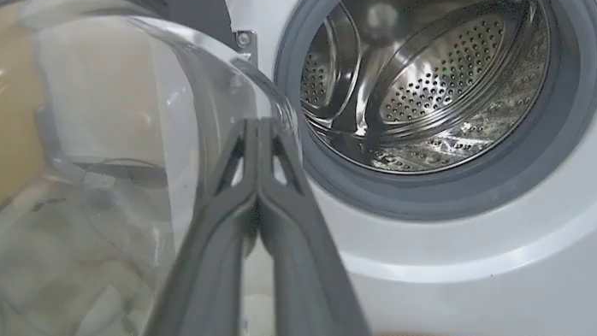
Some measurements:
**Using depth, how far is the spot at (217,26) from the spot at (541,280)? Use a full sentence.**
The distance of the spot at (217,26) from the spot at (541,280) is about 49.3 cm.

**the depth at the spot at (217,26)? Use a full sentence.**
Measured from the camera, the spot at (217,26) is 31.6 cm away.

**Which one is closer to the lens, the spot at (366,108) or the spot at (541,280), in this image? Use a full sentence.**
Between the spot at (541,280) and the spot at (366,108), the nearer to the camera turns out to be the spot at (541,280).

